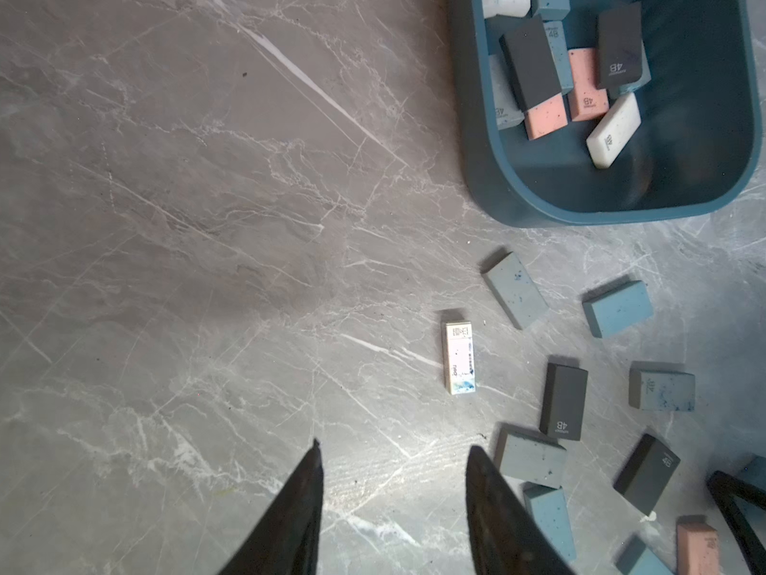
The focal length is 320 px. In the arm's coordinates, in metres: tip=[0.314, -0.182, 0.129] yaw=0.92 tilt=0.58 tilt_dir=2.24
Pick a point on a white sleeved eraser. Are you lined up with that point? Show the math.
White sleeved eraser: at (458, 357)
Where the gripper would land: (369, 382)
Offset right in the image ≈ 0.056 m
Offset up in the image ≈ 0.015 m
Image right, in the arm's axes = (cos(yaw), sin(yaw)) = (cos(0.92), sin(0.92)) = (0.606, 0.796)
Image up, in the arm's axes = (-sin(yaw), cos(yaw)) = (-0.796, 0.606)
Move = offset right × image right + offset up × image up = 0.056 × (0.606, 0.796) + 0.015 × (-0.796, 0.606) = (0.022, 0.054) m
Target = tip + move = (0.314, -0.182) + (0.022, 0.054) = (0.336, -0.128) m
Length of the move = √(0.022² + 0.054²) = 0.058 m
Lined up (within 0.02 m)? 0.058 ≥ 0.02, so no
